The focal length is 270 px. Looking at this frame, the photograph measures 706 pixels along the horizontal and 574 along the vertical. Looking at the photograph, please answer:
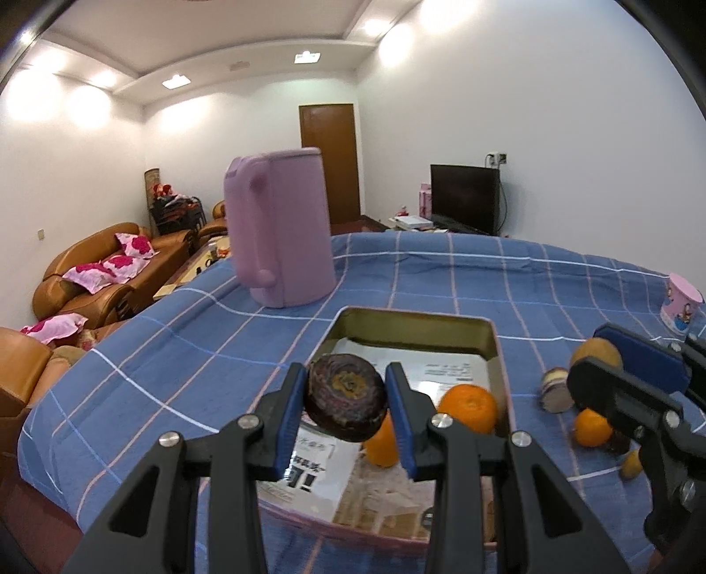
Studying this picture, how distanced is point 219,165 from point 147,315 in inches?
162.96

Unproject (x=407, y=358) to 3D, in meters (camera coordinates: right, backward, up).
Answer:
(0.061, -0.258, -0.056)

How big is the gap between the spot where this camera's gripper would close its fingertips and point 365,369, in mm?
18

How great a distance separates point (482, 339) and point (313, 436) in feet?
0.578

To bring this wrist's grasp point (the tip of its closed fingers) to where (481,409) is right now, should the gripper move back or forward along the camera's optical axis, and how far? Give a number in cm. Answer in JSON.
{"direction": "forward", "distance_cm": 2.3}

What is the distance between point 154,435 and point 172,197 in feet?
13.411

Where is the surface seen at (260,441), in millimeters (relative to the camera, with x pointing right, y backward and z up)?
(-26, -72, -43)

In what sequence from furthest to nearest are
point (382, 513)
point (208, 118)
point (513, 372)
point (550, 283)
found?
point (208, 118) → point (550, 283) → point (513, 372) → point (382, 513)

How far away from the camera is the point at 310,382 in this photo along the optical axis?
110 millimetres

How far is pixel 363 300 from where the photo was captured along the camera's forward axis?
0.373 m

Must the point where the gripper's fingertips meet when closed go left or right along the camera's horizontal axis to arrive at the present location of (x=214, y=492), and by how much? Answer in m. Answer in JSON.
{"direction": "left", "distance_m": 0.032}

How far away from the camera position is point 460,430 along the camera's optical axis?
0.232 feet

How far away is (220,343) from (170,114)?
15.573ft

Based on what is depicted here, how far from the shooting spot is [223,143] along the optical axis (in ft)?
10.889

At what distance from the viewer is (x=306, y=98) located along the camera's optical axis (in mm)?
3343

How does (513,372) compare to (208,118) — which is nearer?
(513,372)

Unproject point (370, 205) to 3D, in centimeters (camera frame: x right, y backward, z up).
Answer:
(40.5, -409.6, 153.9)

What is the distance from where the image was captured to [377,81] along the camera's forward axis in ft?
8.811

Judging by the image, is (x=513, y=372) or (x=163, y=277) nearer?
(x=513, y=372)

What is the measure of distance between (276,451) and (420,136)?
2828 millimetres

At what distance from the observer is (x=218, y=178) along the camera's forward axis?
3.535 meters

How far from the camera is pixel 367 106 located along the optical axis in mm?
3257

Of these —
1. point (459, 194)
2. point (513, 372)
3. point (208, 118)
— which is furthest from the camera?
point (208, 118)

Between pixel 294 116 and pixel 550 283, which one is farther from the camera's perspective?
pixel 294 116

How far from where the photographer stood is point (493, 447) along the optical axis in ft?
0.215

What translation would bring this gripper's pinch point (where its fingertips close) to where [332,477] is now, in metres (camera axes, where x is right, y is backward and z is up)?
(-0.009, -0.023, -0.083)

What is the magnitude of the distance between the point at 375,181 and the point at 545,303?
380.1cm
